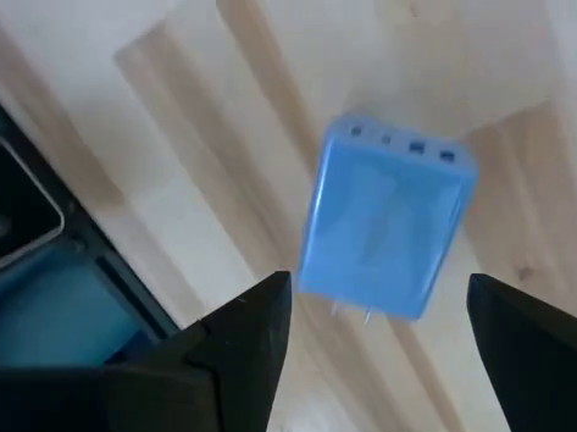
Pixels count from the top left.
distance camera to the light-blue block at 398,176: 10.7cm
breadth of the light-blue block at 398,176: 4.1cm
